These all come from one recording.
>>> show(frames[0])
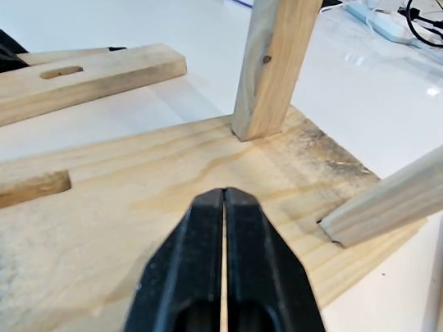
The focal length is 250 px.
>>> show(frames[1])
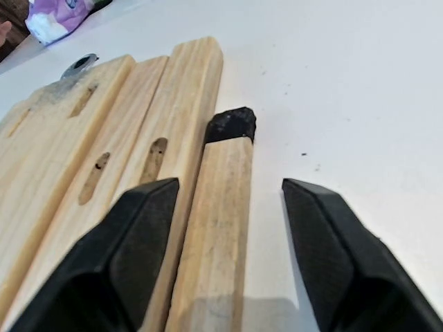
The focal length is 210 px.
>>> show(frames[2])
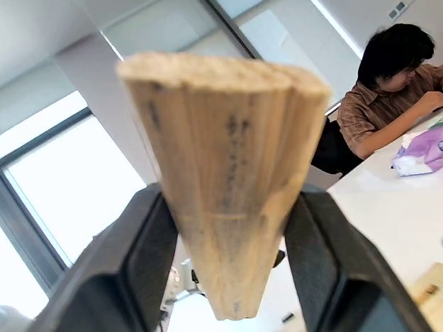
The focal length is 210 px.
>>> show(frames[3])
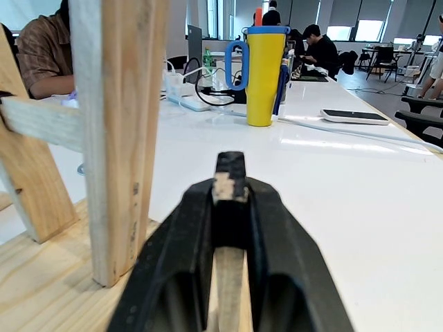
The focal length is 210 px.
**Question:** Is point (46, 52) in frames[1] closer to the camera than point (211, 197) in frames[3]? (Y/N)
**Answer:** N

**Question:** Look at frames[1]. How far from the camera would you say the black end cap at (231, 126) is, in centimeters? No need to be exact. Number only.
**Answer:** 12

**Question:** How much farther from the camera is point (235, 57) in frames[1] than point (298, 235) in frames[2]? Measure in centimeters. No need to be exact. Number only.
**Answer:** 11

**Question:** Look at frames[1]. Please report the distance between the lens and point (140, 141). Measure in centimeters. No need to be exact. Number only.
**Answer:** 12

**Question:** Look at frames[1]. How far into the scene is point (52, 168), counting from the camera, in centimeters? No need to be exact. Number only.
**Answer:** 13

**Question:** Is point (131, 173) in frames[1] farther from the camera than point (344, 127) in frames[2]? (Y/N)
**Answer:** N

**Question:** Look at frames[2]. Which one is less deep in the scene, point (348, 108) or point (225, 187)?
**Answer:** point (225, 187)

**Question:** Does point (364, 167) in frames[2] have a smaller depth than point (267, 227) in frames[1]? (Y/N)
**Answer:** N

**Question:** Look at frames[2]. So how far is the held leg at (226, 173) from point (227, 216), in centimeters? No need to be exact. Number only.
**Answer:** 2

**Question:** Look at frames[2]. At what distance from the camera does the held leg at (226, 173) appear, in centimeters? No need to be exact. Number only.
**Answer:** 6

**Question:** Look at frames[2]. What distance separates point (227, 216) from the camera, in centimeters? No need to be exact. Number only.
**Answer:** 7

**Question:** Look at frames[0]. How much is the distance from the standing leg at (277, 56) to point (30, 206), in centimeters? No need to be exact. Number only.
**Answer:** 15

